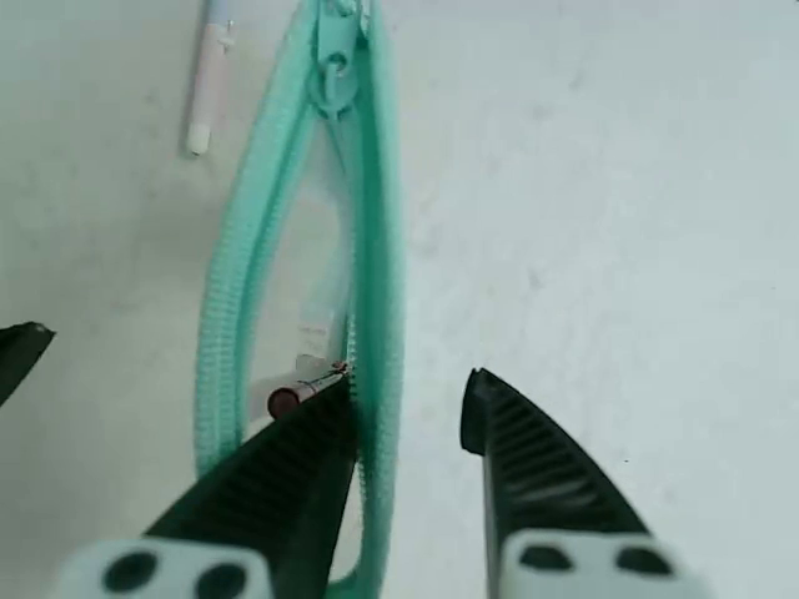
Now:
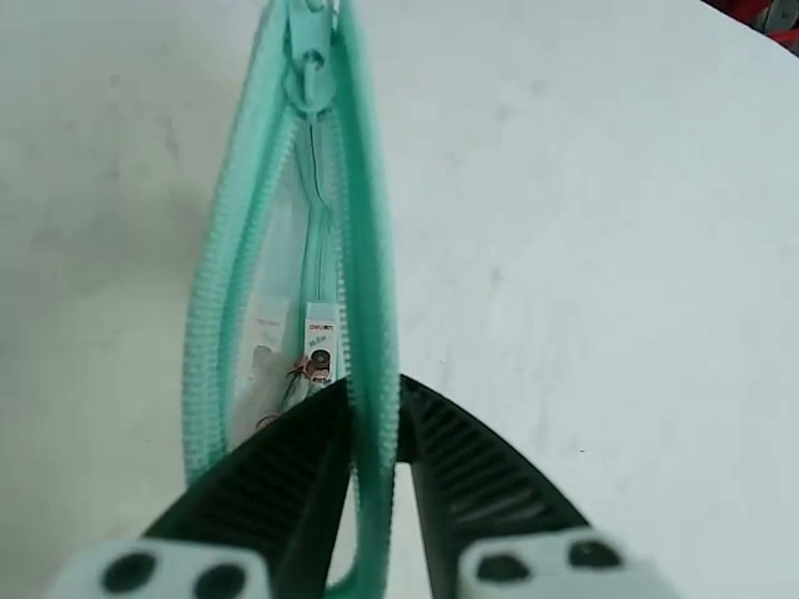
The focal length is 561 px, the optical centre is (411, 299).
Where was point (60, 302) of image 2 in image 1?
[108, 316]
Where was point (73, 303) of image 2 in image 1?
[120, 317]
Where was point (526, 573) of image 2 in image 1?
on the gripper
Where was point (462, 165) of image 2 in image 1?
[501, 168]
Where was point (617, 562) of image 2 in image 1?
on the gripper
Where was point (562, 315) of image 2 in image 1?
[605, 320]
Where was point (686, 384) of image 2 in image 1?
[735, 390]
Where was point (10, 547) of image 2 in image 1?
[67, 553]
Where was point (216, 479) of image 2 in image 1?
on the gripper
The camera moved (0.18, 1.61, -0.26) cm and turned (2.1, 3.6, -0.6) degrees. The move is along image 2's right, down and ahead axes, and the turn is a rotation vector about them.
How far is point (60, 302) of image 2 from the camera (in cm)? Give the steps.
Match in image 1: (108, 316)
Lens distortion: small
Corrected for the turn = (108, 316) rotated by (-2.1, -3.6, 0.6) degrees = (60, 334)
Shift in y = 334 − 302 = 32 px
Pixels from centre = 334 − 299 = 35 px
Depth = (focal length × move down − pixels from centre × move ahead) ÷ shift = (561 × 1.61 − 35 × (-0.26)) ÷ 32 = (903.21 − (-9.1)) ÷ 32 = 912.31 ÷ 32 = 28.5 cm
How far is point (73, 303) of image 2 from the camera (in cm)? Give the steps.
Match in image 1: (120, 317)
Lens distortion: small
Corrected for the turn = (120, 317) rotated by (-2.1, -3.6, 0.6) degrees = (73, 335)
Shift in y = 335 − 303 = 32 px
Pixels from centre = 335 − 299 = 36 px
Depth = (focal length × move down − pixels from centre × move ahead) ÷ shift = (561 × 1.61 − 36 × (-0.26)) ÷ 32 = (903.21 − (-9.36)) ÷ 32 = 912.57 ÷ 32 = 28.5 cm
